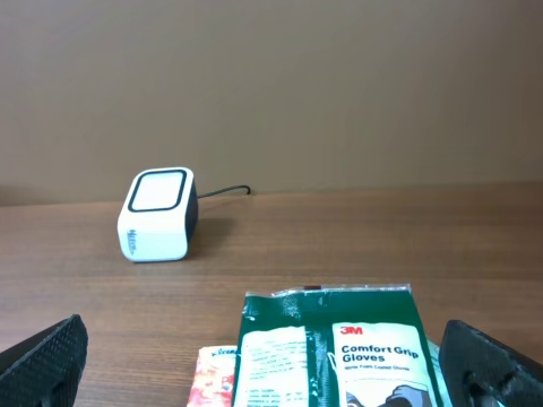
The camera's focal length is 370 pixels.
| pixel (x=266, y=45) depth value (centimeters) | 54 |
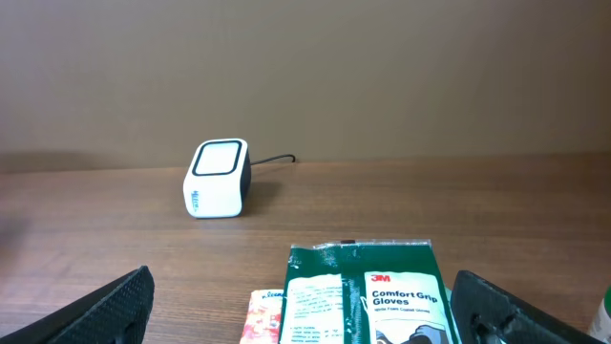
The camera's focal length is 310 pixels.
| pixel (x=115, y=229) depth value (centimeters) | 47 |
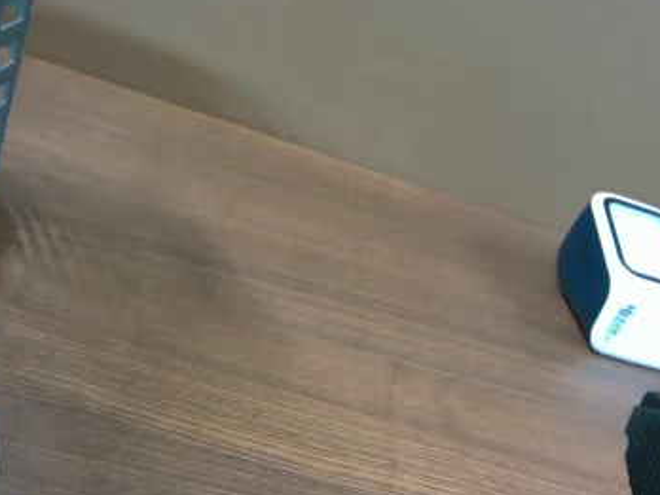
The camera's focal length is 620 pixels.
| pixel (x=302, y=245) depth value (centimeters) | 47 |
